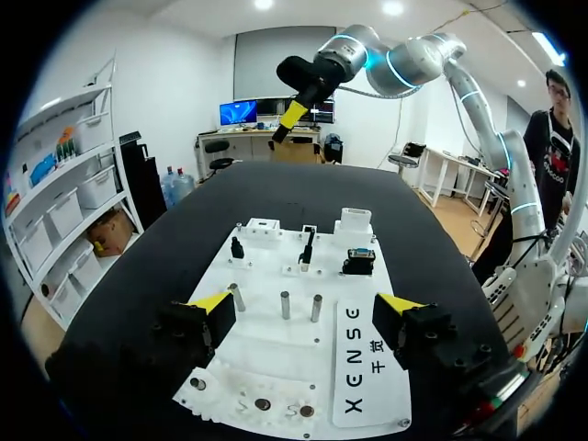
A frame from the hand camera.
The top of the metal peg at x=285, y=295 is 0.052 meters above the tabletop.
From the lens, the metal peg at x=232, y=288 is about 0.170 meters away.
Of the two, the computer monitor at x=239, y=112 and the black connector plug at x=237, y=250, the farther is the computer monitor.
